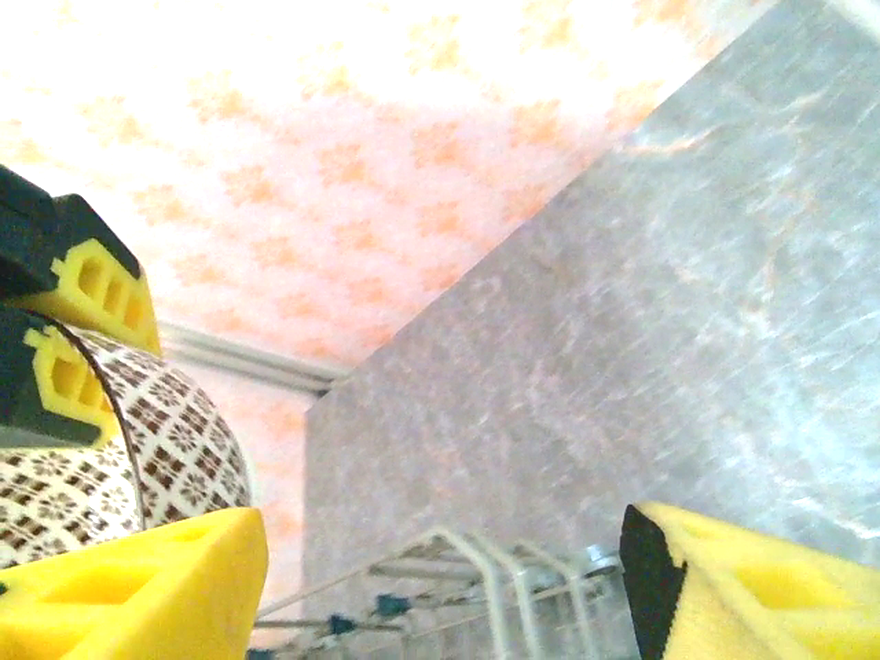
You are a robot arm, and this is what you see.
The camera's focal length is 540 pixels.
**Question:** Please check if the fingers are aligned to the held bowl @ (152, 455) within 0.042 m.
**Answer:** no

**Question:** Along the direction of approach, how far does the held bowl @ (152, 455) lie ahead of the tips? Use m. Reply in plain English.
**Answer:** The forward offset of the held bowl @ (152, 455) from the gripper's fingertips along the gripper's axis is 0.022 m.

